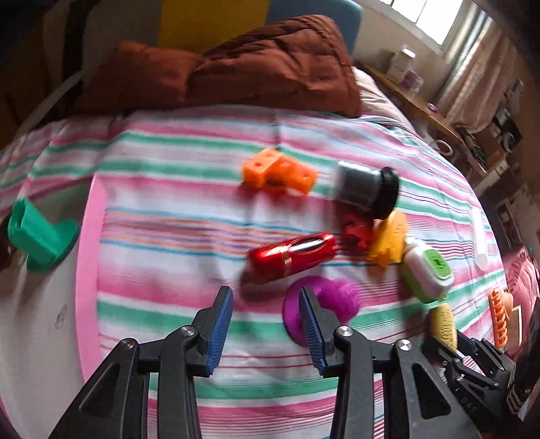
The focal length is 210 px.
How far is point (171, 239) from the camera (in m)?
0.147
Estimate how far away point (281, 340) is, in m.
0.131
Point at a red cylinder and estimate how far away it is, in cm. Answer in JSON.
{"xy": [293, 257], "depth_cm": 14.0}
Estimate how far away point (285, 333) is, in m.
0.135
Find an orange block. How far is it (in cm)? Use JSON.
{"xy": [280, 174], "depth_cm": 18.1}
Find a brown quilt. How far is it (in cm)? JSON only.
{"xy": [263, 64], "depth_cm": 21.3}
